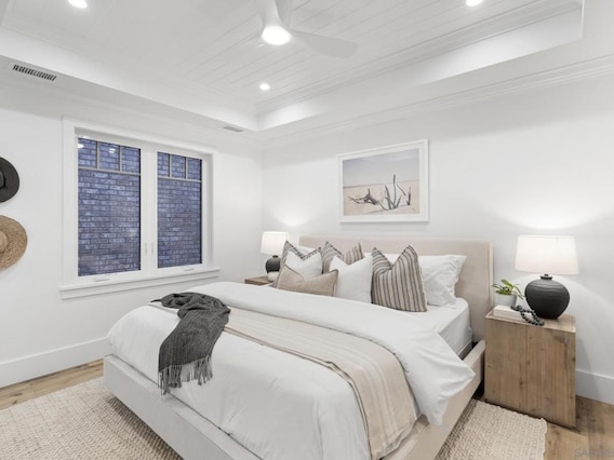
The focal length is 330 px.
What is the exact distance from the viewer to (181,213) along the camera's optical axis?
410cm

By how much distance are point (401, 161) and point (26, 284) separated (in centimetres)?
361

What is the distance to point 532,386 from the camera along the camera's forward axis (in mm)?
2275

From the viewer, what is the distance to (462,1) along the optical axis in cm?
211

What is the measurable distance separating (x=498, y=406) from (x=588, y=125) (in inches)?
86.8

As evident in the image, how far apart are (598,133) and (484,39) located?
111 cm

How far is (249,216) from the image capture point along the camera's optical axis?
15.5ft

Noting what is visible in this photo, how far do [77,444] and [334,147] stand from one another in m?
3.50

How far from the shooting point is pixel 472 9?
2.17m

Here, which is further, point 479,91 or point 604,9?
point 479,91

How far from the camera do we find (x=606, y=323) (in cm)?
244

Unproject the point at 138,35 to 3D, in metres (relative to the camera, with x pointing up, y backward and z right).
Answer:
(1.47, -2.52, -1.26)

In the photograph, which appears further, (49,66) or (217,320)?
(49,66)

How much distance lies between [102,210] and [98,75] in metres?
1.30

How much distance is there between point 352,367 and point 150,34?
8.84 feet

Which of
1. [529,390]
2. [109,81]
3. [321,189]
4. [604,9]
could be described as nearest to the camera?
[604,9]

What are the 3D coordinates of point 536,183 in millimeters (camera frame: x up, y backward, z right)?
(387, -2725, 1890)

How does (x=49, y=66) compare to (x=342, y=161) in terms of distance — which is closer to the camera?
(x=49, y=66)

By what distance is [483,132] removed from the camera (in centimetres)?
298

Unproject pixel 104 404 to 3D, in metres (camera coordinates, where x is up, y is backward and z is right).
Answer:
(-1.29, -2.47, -1.49)

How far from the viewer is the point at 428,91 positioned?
2.91 metres

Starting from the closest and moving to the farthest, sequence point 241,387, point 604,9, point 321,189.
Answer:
point 241,387, point 604,9, point 321,189

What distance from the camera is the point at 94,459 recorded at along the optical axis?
6.27 feet
